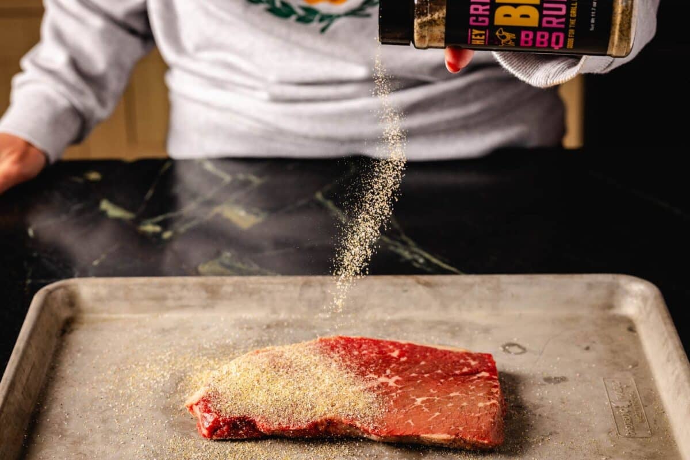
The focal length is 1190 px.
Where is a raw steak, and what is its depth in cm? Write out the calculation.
Position in the image: (355, 394)
Endpoints: (194, 394), (501, 394)
Size in pixels = 501 - 194 = 307 px
True size ~ 19.5 cm
Distance = focal length * true size / size in pixels = 1190 * 19.5 / 307 = 75.6 cm
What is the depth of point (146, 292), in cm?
83.6
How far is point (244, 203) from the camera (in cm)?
95.1
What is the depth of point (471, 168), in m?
1.004
